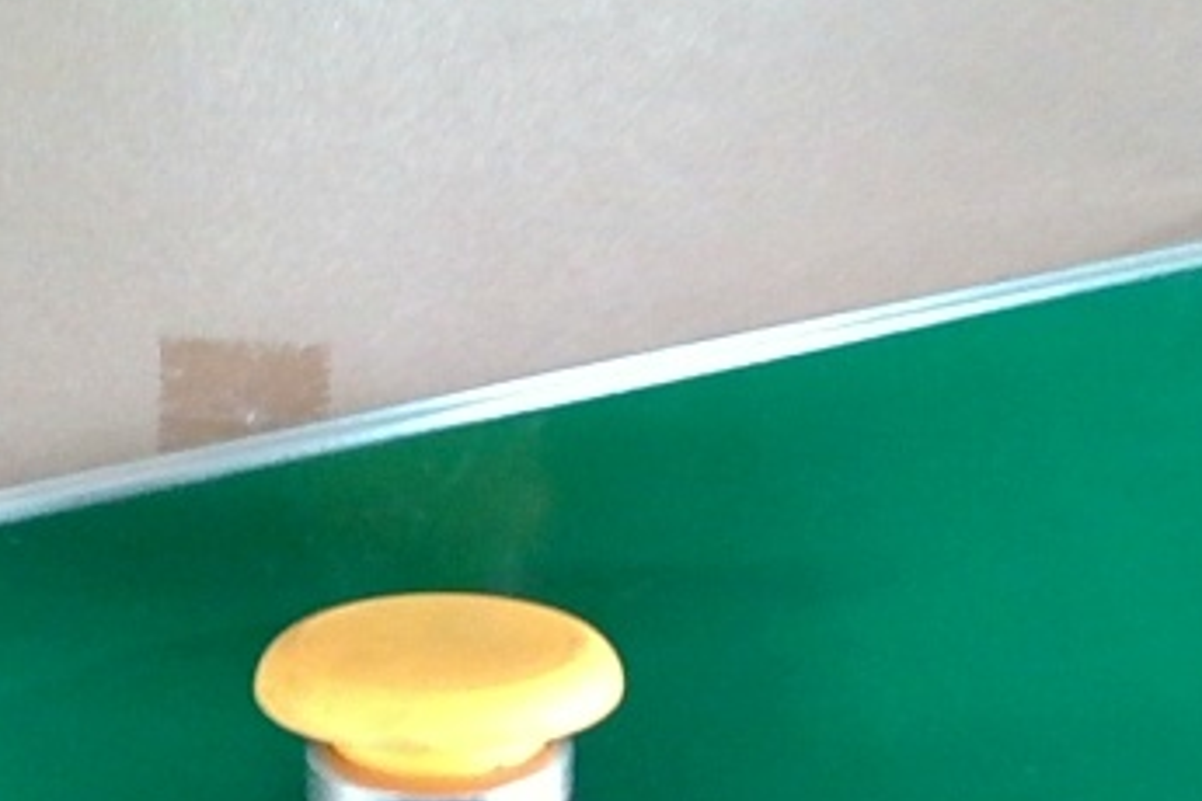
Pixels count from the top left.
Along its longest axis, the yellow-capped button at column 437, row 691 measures 1.5 inches.
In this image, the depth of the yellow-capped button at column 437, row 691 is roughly 5.5 inches.
